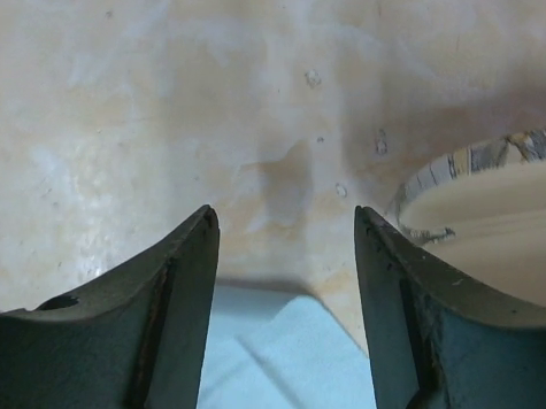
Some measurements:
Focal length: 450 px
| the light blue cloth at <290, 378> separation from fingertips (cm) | 9.1 |
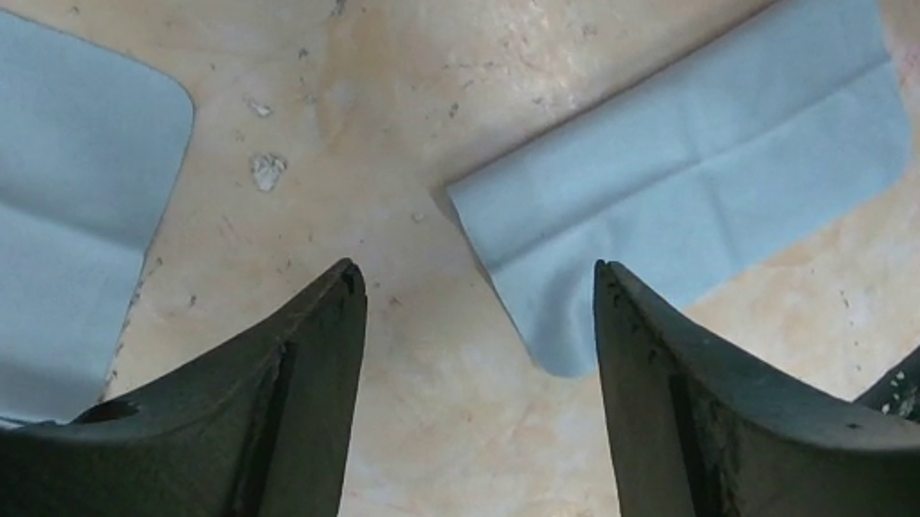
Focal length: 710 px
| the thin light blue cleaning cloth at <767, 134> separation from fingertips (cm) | 10.3 |
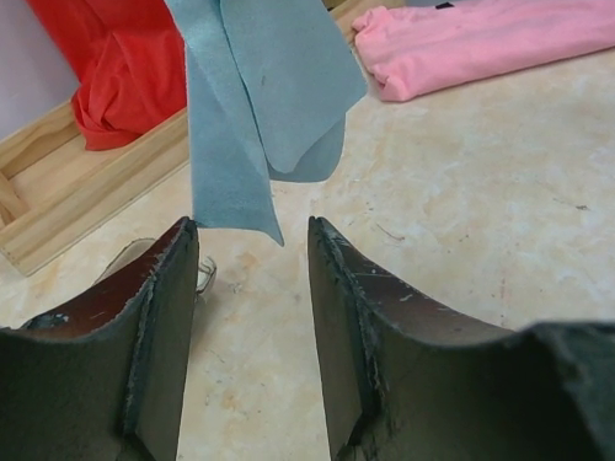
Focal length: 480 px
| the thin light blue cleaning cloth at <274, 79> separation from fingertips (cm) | 4.6 |
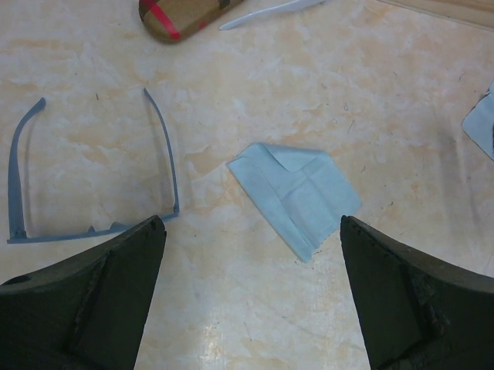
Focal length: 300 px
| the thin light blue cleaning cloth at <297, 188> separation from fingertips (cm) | 20.3 |
